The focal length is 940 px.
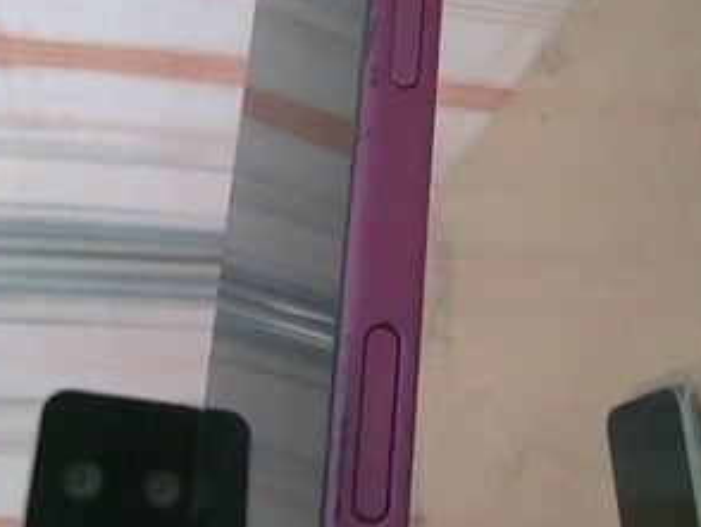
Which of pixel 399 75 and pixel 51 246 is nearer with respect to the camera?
pixel 399 75

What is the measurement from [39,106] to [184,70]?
116 millimetres

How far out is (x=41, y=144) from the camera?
28.11 inches

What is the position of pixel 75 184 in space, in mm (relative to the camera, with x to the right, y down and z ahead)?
(-231, -66, 780)

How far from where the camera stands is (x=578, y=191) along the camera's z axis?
0.566 m

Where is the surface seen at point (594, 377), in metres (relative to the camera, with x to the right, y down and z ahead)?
(0.137, 0.065, 0.534)

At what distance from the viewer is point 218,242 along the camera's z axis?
88.4 centimetres

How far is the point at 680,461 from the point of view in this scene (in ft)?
1.430

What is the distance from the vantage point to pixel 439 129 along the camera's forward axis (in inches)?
28.49

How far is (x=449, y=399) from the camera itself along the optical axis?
760mm

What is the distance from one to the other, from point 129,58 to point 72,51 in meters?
0.037

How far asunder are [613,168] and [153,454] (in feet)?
1.240

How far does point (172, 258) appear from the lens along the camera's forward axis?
2.886 ft

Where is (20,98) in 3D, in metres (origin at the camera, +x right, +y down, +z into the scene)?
(-0.232, -0.115, 0.652)

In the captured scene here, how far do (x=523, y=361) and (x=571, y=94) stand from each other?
175 millimetres

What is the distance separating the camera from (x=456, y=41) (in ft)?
2.029

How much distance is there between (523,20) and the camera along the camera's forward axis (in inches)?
23.57

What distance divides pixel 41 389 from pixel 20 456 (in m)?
0.062

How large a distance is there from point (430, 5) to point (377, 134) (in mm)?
15
